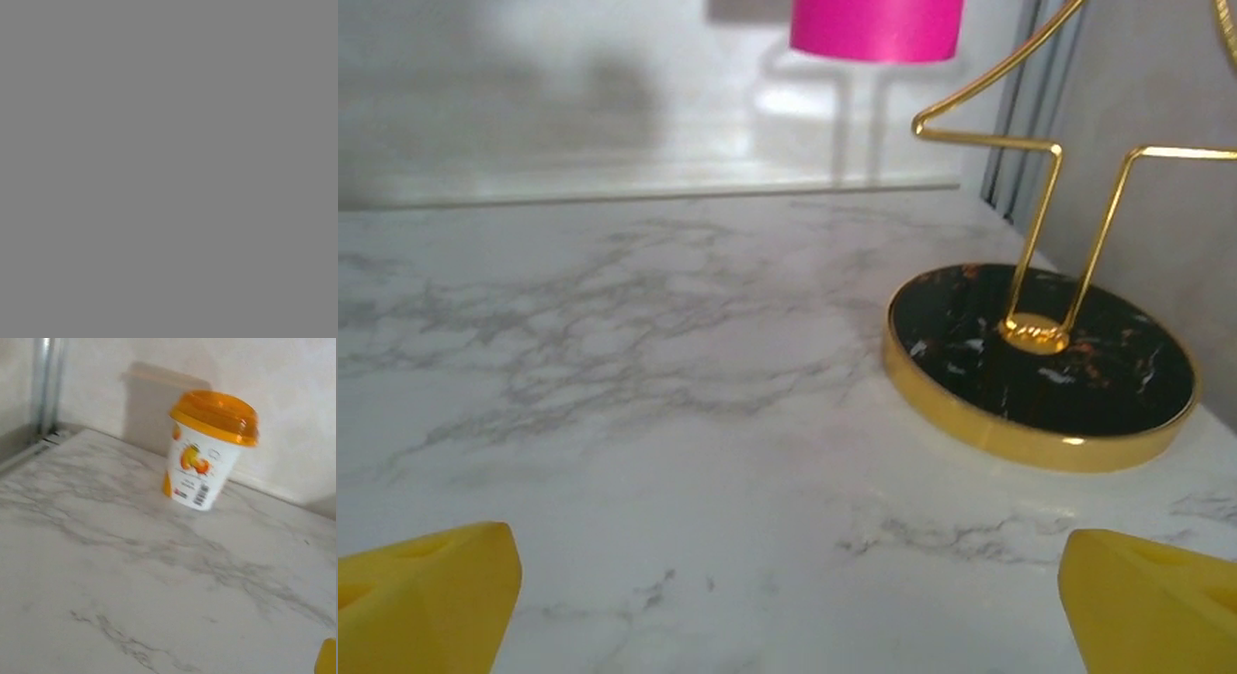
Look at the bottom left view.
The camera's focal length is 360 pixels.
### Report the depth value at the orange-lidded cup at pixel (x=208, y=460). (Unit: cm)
The camera is 36.9 cm from the orange-lidded cup at pixel (x=208, y=460).

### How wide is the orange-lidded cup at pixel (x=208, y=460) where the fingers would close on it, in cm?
I'd say 7.8 cm.

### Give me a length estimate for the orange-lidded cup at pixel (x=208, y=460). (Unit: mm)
I'd say 129 mm.

